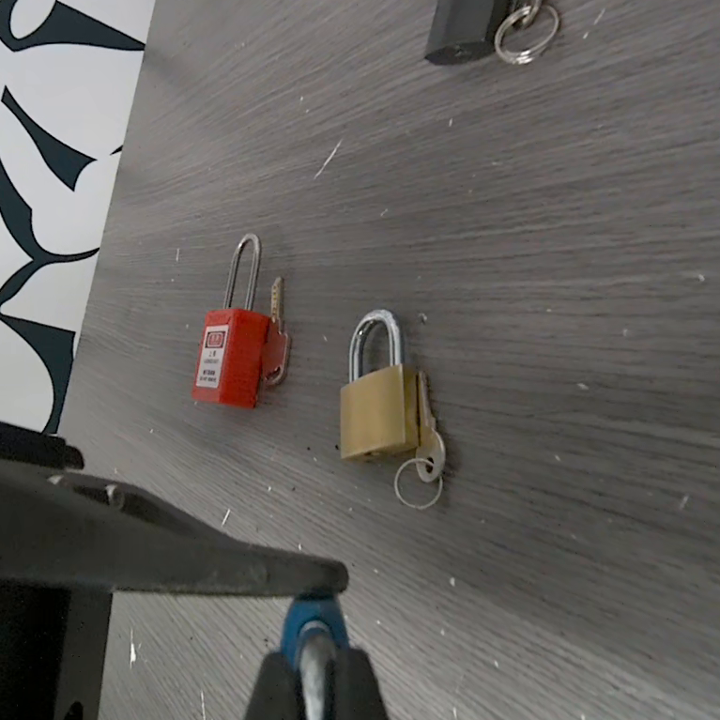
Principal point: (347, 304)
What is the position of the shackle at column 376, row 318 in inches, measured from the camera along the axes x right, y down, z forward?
(0.9, 0.0, 9.6)
